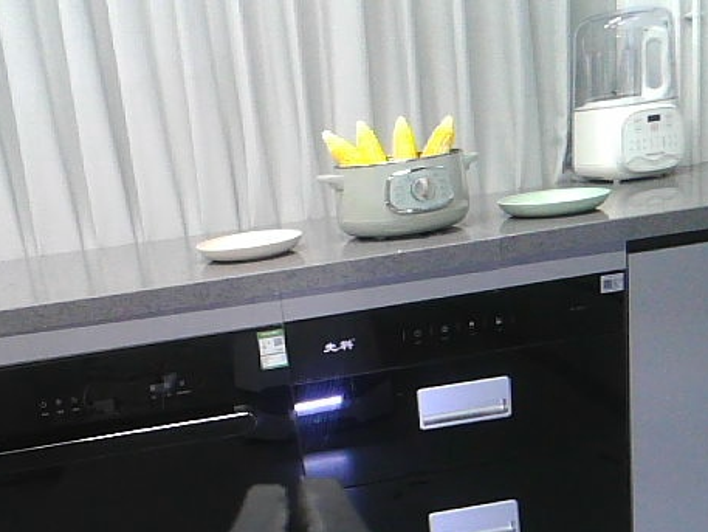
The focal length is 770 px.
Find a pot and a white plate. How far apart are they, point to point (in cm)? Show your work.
Pot: at (408, 193), depth ≈ 132.1 cm
White plate: at (248, 242), depth ≈ 147.2 cm
Gap across the image ≈ 28.9 cm
Depth gap = 147.2 − 132.1 = 15.1 cm
Distance = √(gap across the image² + depth gap²) = √(28.9² + 15.1²) = 32.6 cm
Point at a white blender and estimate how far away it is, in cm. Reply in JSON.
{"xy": [628, 93], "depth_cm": 175.5}
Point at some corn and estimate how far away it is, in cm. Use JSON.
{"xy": [400, 143], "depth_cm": 149.6}
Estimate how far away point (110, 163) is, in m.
1.789
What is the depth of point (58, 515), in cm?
130.1
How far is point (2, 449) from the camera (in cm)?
126.5
